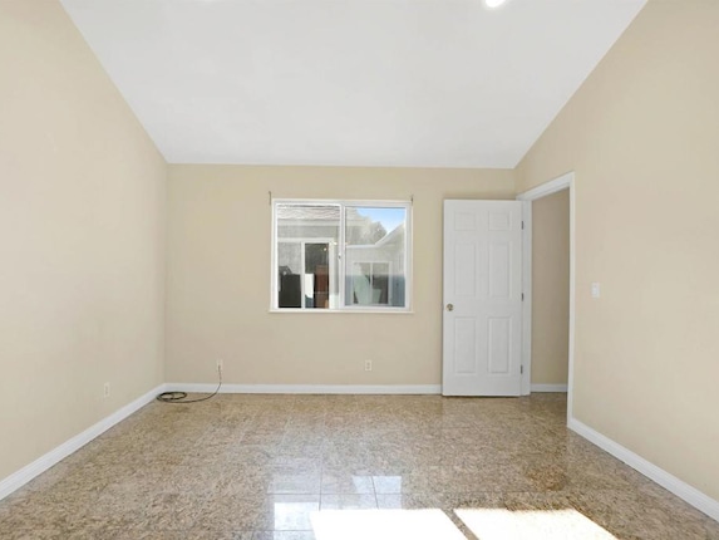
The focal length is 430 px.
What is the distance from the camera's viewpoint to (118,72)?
337cm

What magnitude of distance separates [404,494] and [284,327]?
245 centimetres

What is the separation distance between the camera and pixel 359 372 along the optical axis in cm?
459

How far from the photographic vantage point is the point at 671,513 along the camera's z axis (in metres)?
2.34

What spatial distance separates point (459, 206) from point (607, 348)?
1990 mm

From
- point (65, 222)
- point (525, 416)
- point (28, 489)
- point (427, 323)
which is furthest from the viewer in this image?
point (427, 323)

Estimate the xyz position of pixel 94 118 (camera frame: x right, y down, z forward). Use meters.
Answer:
(-2.04, -1.16, 3.23)

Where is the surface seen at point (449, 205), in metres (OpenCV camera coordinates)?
(0.95, -0.68, 4.55)

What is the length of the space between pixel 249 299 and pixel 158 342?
1.01m

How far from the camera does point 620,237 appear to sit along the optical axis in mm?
3097

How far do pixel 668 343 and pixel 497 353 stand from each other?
1.99m

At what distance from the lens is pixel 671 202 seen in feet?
8.72

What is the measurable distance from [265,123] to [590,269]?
121 inches

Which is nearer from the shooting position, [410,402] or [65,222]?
[65,222]

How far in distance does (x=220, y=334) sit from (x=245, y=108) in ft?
7.53

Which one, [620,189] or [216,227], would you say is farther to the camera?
[216,227]

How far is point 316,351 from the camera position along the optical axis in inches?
180

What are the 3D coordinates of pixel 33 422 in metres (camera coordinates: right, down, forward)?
(-2.01, 0.94, 2.57)

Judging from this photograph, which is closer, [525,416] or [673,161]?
[673,161]

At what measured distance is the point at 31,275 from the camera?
2.56 meters

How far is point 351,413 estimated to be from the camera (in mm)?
3913

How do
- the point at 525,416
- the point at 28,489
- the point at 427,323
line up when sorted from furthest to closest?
the point at 427,323 > the point at 525,416 > the point at 28,489

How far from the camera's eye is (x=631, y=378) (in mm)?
2950
